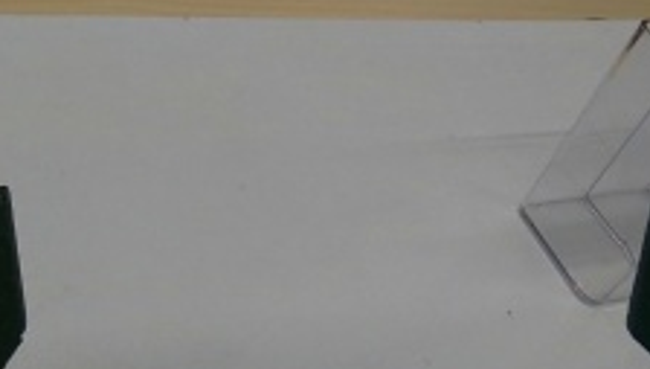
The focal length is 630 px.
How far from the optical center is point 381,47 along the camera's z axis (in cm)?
38.3

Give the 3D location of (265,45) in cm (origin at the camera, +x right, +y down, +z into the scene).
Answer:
(-3.4, -7.9, 35.8)

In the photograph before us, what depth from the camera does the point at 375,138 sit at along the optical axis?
322mm

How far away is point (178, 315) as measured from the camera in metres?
0.224

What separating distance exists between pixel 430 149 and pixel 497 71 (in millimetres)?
100

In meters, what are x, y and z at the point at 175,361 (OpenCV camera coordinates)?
(-0.051, 0.061, 0.211)

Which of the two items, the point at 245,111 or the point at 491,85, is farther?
the point at 491,85

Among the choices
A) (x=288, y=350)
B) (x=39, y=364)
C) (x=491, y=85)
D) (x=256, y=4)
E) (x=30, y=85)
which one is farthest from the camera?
(x=256, y=4)

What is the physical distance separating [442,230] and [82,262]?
154 millimetres

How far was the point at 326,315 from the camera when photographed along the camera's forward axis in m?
0.239

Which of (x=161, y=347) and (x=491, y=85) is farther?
(x=491, y=85)

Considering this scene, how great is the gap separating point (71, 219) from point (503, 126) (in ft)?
0.761

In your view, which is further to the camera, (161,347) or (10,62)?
(10,62)

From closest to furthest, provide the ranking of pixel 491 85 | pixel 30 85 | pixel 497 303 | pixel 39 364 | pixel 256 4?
pixel 39 364, pixel 497 303, pixel 30 85, pixel 491 85, pixel 256 4

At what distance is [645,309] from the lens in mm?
97

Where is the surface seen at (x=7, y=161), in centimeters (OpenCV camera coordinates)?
(-13.3, -1.0, 25.5)

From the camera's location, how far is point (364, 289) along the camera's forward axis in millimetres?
252

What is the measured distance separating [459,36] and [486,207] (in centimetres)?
15.4

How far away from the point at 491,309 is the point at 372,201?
0.228 feet

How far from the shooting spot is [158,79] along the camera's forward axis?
1.037 feet

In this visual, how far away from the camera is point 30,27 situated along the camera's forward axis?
32.2cm

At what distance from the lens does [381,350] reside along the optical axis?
0.234m
